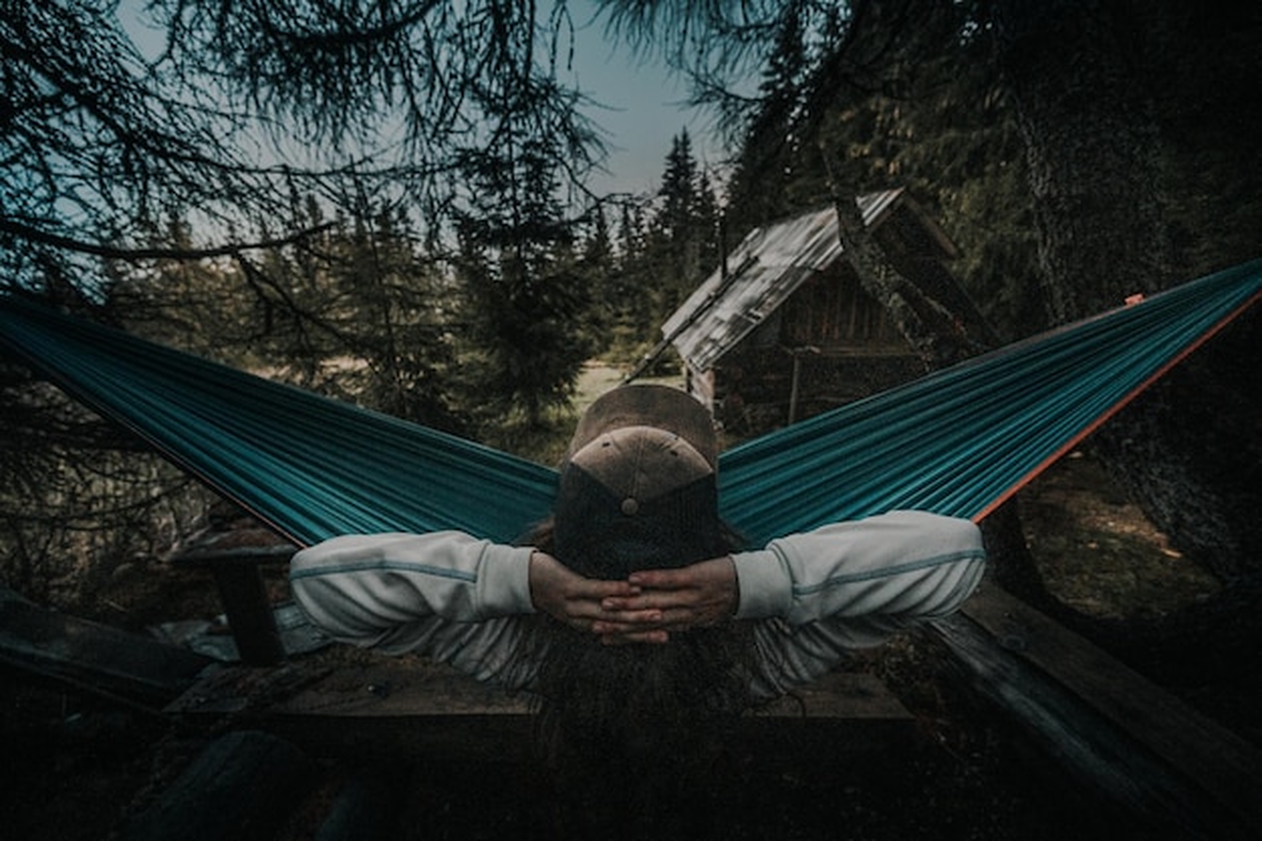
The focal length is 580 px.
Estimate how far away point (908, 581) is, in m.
0.657
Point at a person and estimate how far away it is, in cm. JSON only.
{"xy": [642, 597], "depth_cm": 65.0}
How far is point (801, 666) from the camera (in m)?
0.869
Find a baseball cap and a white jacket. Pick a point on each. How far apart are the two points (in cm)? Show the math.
Baseball cap: pixel (640, 485), depth ≈ 66.5 cm
White jacket: pixel (775, 595), depth ≈ 66.1 cm
Difference in the image plane ≈ 19.9 cm
Depth difference = 66.5 - 66.1 = 0.4 cm
Straight-line distance = sqrt(difference in the image plane^2 + depth difference^2) = sqrt(19.9^2 + 0.4^2) = 19.9 cm
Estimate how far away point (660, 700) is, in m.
0.757
